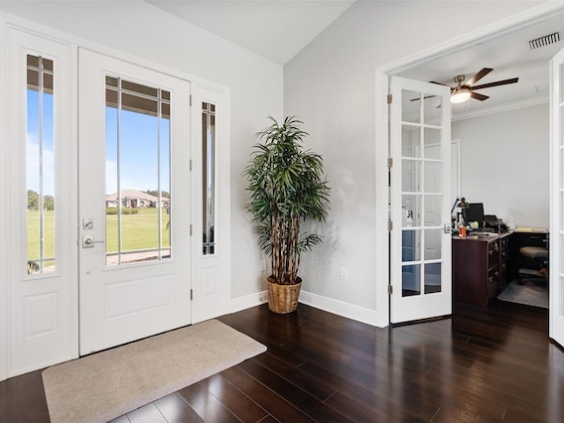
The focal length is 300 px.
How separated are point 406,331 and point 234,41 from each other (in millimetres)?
3449

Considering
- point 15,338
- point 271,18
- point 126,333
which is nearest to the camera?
point 15,338

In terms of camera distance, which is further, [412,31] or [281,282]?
[281,282]

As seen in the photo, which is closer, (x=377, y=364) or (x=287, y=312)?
(x=377, y=364)

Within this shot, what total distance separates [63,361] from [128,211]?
1.21m

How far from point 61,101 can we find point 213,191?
144 centimetres

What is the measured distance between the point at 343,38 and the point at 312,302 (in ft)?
9.66

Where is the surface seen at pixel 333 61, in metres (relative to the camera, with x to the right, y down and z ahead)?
(0.57, -1.65, 3.26)

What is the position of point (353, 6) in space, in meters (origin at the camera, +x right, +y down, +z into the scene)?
(0.74, -2.11, 3.05)

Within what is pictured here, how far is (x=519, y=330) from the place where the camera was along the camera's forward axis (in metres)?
2.66

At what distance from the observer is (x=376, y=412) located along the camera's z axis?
1.64 metres

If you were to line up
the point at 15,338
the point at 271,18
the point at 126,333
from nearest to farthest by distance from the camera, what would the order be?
the point at 15,338, the point at 126,333, the point at 271,18

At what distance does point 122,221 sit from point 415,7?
3.15m

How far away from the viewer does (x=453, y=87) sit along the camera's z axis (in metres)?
4.03

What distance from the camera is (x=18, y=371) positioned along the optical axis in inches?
82.2

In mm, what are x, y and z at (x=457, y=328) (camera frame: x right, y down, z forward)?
(1638, 1089, 2740)

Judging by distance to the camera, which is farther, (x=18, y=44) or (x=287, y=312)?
(x=287, y=312)

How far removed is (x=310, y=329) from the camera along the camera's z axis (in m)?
2.81

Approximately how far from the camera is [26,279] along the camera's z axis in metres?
2.14

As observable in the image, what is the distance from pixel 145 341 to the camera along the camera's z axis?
8.54 feet

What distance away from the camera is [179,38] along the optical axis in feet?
9.50

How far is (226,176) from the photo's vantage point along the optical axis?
324 centimetres

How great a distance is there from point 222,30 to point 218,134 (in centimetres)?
107
